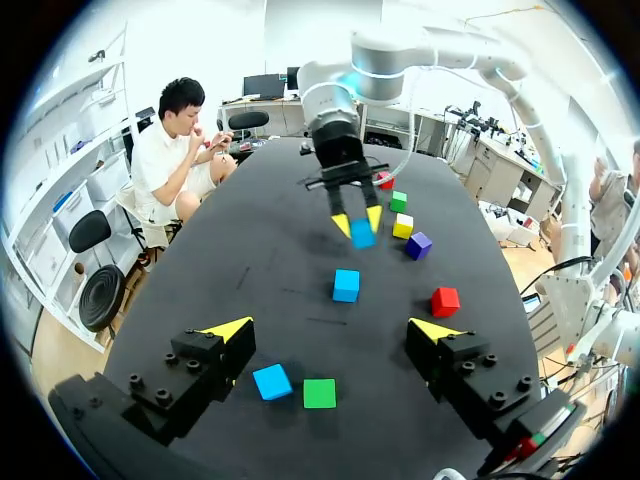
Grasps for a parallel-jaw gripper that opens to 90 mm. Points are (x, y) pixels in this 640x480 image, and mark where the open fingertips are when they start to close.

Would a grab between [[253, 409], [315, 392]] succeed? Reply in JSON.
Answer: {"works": false, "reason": "blocked"}

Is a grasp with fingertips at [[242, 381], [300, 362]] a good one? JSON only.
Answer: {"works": true}

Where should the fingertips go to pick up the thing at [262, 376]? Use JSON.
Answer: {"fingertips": [[265, 365], [288, 403]]}

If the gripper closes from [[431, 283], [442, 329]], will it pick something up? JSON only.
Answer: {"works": true}

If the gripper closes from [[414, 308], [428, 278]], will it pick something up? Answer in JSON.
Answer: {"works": false, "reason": "misses"}

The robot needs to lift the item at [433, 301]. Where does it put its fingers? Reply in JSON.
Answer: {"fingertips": [[437, 285], [446, 328]]}

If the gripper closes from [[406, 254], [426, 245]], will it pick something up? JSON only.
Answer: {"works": true}

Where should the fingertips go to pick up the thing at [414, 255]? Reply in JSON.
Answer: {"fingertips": [[405, 238], [429, 261]]}

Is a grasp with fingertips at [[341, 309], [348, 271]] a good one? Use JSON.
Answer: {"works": true}

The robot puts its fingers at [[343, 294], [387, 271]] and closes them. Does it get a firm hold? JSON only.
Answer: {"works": false, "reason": "finger_hits_object"}

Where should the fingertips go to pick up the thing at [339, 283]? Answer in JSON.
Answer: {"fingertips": [[325, 287], [363, 291]]}

